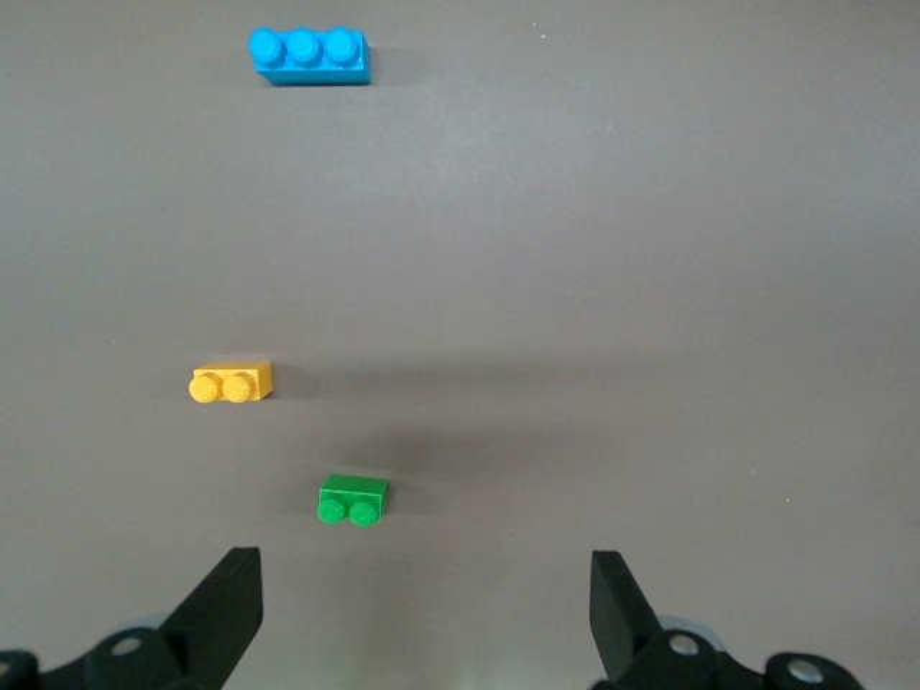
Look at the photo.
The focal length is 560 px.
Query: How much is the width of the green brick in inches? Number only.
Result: 2.6
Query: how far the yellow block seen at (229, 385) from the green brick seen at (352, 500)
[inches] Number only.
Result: 6.4
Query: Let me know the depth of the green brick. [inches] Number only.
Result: 21.8
